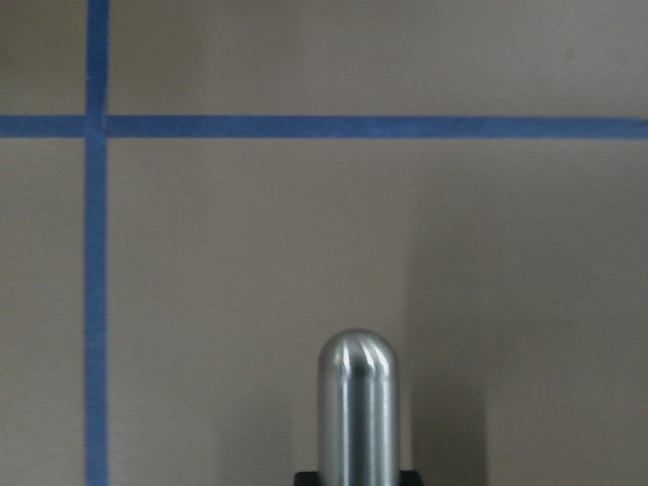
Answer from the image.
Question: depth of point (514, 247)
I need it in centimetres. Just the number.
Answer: 20

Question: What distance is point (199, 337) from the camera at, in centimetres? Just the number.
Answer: 19

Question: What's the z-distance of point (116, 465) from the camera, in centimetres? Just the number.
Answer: 19

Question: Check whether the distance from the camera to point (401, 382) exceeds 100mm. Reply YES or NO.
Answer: YES

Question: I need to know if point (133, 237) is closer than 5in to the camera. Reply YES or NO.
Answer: NO

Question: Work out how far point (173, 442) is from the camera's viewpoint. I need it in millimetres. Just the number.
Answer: 193

